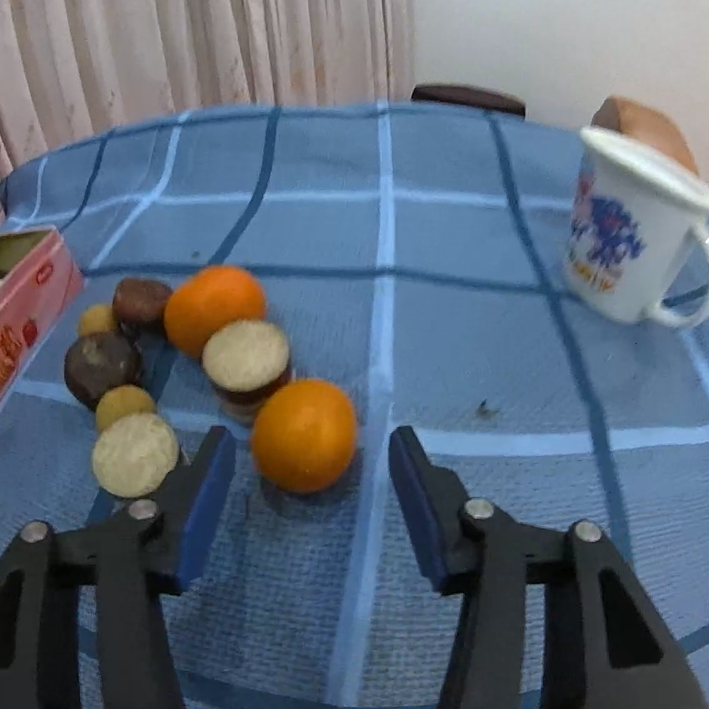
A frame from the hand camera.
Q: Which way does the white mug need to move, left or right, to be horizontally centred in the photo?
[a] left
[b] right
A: [a]
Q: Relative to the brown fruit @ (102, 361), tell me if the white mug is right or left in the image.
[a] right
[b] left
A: [a]
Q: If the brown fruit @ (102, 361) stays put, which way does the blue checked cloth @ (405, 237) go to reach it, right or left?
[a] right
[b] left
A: [b]
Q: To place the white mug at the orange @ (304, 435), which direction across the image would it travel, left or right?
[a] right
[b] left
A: [b]
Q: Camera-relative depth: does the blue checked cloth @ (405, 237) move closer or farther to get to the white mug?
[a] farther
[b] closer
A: [b]
